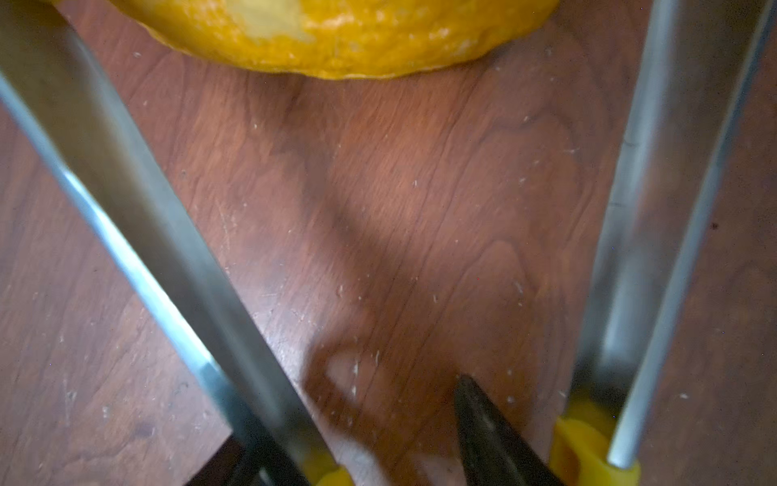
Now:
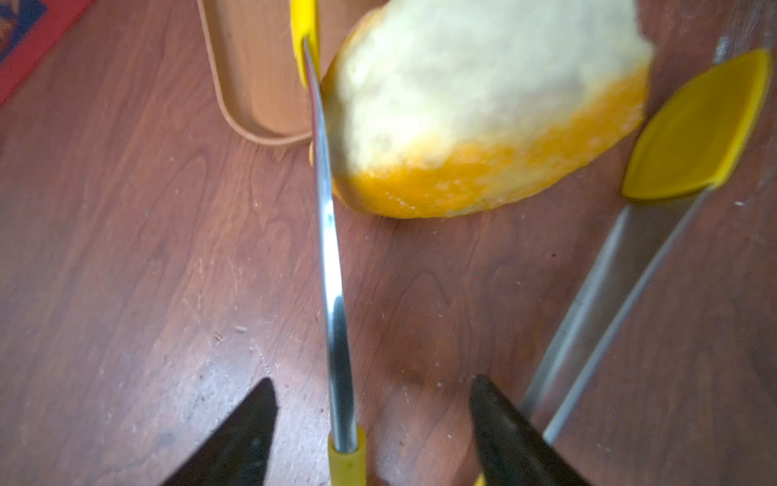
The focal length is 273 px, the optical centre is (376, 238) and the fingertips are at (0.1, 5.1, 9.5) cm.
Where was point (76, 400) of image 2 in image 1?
[33, 371]
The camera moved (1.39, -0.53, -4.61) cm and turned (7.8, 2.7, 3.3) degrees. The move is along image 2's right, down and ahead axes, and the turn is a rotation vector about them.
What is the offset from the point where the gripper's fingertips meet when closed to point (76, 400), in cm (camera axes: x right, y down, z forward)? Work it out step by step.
Match in image 1: (33, 371)
Lens distortion: small
With the camera's turn undone = (33, 371) rotated by (-7.8, -2.7, -3.3) degrees = (-26, 456)
Shift in x = -26 − 76 = -102 px
Pixels from centre = -26 − 376 = -402 px
Depth = (focal length × move right − pixels from centre × move ahead) ÷ shift = (273 × 1.39 − (-402) × (-4.61)) ÷ (-102) = (379.47 − 1853.22) ÷ (-102) = -1473.75 ÷ (-102) = 14.4 cm
Right of the camera ≈ -15.9 cm
Down from the camera ≈ 8.0 cm
Offset = (right, down, depth) − fingertips = (-15.9, 8.0, 14.4) − (0.1, 5.1, 9.5) = (-16.0, 2.9, 4.9) cm
Is that point where the fingertips would close? no
